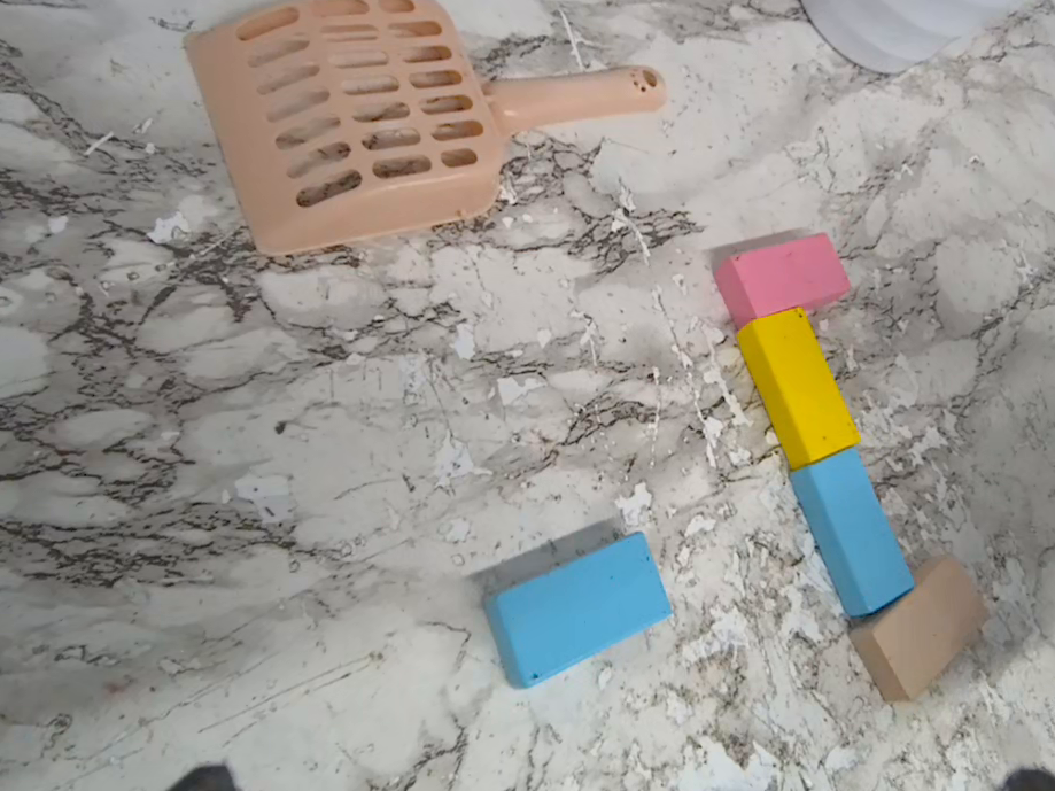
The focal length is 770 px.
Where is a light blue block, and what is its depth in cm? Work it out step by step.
Pixel: (567, 613)
Edge pixels: (498, 646), (659, 576)
Size in the image = √((659 - 498)² + (646 - 576)²) = 176 px
True size ≈ 5.9 cm
Depth = focal length · true size / size in the image = 770 · 5.9 / 176 = 25.8 cm
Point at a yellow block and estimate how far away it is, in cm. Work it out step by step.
Pixel: (789, 369)
Edge pixels: (767, 316), (827, 457)
Size in the image = √((827 - 767)² + (457 - 316)²) = 153 px
True size ≈ 6.0 cm
Depth = focal length · true size / size in the image = 770 · 6.0 / 153 = 30.2 cm
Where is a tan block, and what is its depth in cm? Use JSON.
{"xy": [926, 627], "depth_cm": 30.7}
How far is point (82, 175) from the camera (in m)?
0.250
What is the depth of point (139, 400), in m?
0.235
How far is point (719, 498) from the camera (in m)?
0.306
